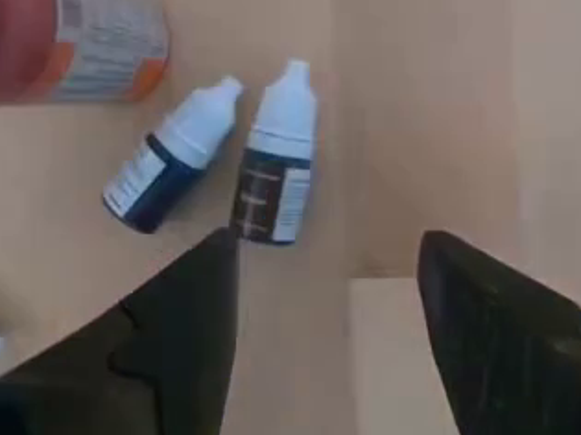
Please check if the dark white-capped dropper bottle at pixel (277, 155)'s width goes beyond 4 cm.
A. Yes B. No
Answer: B.
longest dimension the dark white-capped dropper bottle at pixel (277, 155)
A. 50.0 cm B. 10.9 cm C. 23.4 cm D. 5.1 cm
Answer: D.
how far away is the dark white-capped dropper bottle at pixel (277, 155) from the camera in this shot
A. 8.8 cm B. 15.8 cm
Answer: B.
